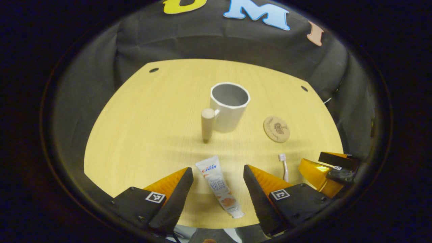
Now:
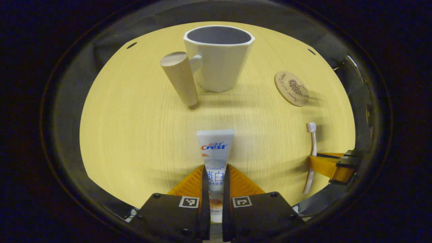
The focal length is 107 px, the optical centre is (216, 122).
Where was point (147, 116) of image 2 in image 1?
[171, 141]
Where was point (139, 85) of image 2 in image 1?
[165, 116]
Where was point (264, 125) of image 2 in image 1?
[252, 155]
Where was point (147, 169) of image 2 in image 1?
hidden
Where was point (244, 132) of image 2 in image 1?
[238, 160]
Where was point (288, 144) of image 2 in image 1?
[270, 169]
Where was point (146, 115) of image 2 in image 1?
[170, 141]
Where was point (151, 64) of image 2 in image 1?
[174, 100]
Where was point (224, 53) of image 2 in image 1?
[232, 112]
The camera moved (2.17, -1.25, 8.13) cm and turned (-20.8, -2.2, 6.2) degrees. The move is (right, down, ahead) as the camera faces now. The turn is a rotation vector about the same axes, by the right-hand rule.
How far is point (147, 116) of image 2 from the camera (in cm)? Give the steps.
Same point in image 1: (171, 141)
Lens distortion: too large to triangulate
Depth by eye ≈ 14.9 cm
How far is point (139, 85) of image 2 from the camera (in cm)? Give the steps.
Same point in image 1: (165, 116)
Lens distortion: too large to triangulate
Depth by eye ≈ 16.3 cm
